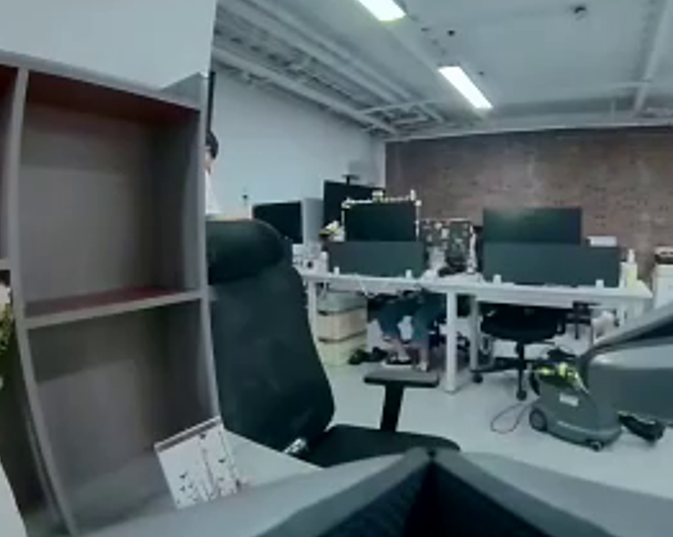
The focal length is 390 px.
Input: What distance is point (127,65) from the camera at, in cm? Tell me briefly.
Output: From the viewpoint of this photo, point (127,65) is 56.9 cm away.
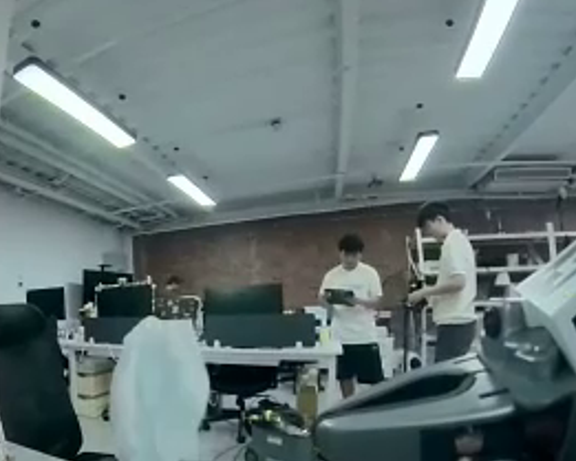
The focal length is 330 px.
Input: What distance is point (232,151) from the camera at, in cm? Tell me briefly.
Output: From the viewpoint of this photo, point (232,151) is 403.6 cm away.
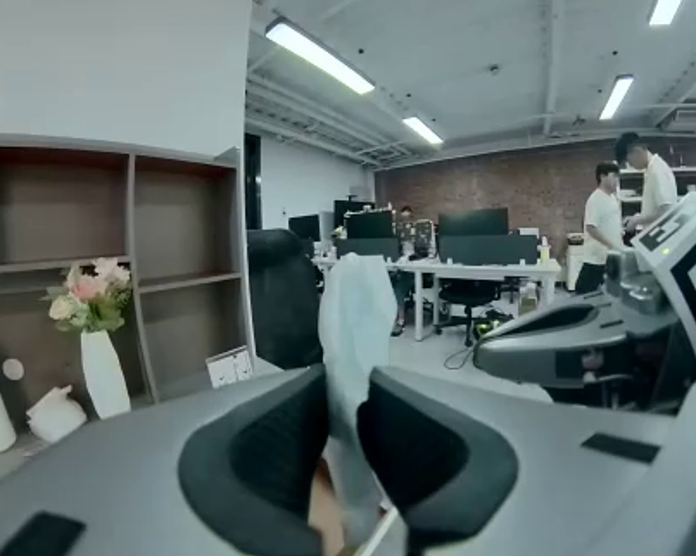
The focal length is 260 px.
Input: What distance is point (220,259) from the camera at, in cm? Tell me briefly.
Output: From the viewpoint of this photo, point (220,259) is 67.5 cm away.
